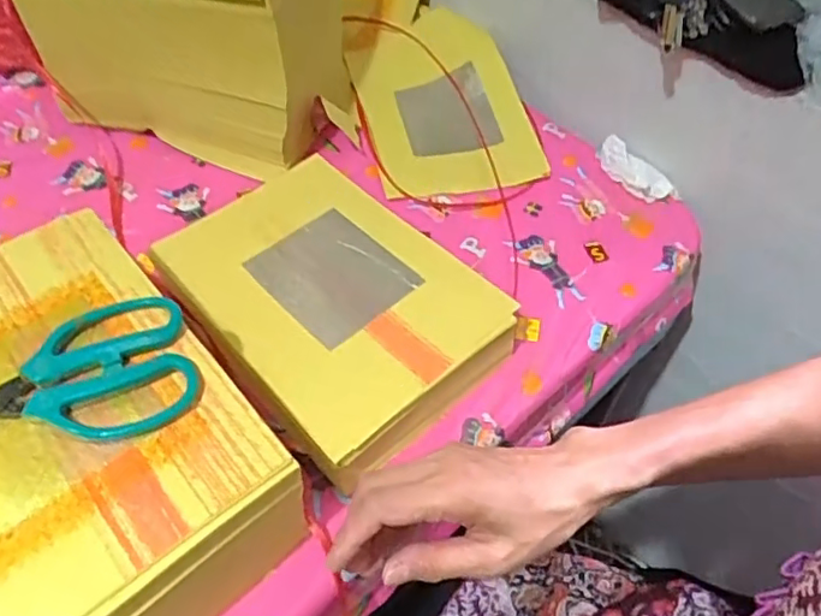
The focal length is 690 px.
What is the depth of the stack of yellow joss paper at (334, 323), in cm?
52.7
